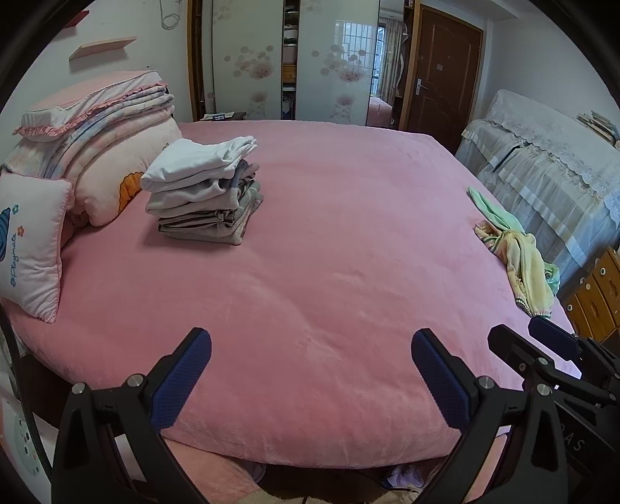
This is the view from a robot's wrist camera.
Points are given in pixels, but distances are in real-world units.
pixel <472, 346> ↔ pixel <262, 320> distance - 407 mm.
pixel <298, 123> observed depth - 1395 mm.
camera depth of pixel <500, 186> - 1149 mm.
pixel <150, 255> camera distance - 500 mm.
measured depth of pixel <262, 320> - 406 mm.
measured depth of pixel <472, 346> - 365 mm.
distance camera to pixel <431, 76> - 1876 mm.
